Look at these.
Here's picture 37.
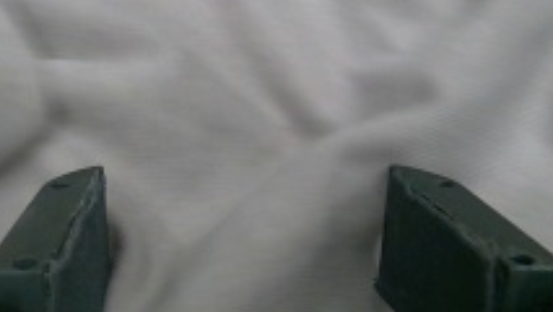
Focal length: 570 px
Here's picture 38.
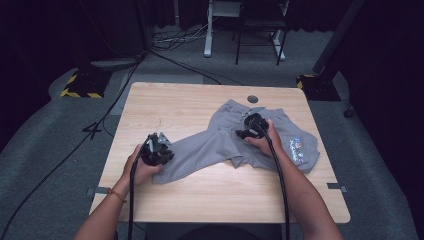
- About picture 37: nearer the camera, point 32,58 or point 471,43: Point 32,58.
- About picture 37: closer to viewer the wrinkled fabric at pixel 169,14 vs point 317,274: Point 317,274.
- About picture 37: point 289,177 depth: 4.9 inches.
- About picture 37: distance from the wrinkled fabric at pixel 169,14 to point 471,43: 3.1 inches.
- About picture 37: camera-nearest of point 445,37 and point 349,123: Point 349,123.
